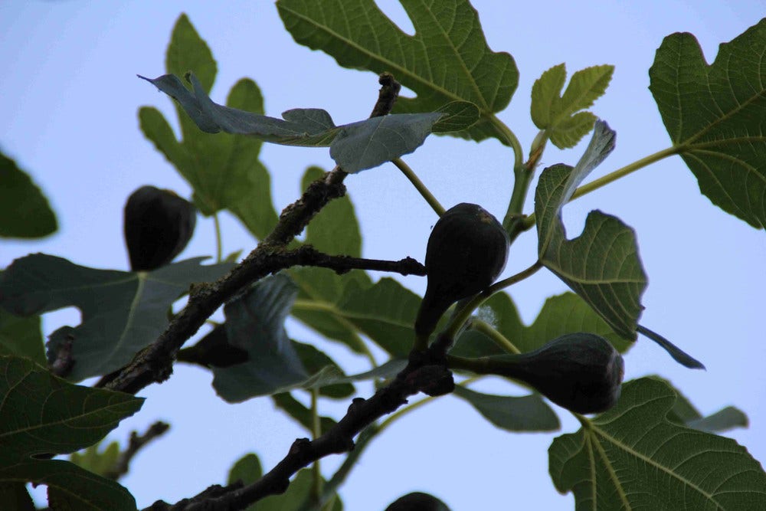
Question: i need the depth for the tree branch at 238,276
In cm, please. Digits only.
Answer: 63.5

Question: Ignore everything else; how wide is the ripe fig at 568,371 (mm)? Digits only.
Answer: 34

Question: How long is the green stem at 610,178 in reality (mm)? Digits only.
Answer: 89

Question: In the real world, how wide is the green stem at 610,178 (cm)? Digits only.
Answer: 0.4

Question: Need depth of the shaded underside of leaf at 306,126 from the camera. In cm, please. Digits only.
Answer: 59.3

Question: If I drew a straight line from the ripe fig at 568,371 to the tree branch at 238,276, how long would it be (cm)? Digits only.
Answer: 16.6

